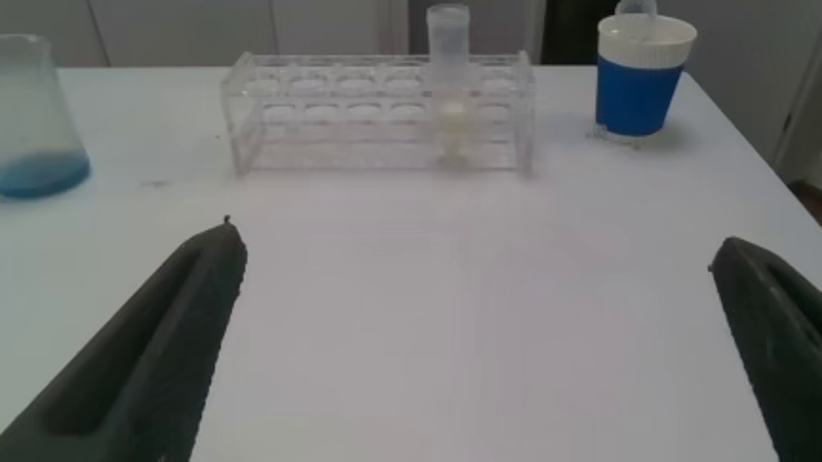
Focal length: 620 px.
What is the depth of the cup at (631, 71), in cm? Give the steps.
Physical span ≈ 10.7 cm
Opposite edges: (608, 136), (655, 8)
Apparent span = √((655 − 608)² + (136 − 8)²) = 136 px
Distance = focal length × physical span ÷ apparent span = 620 × 10.7 ÷ 136 = 48.8 cm
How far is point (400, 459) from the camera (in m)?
0.292
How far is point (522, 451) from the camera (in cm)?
29.4
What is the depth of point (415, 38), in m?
1.261
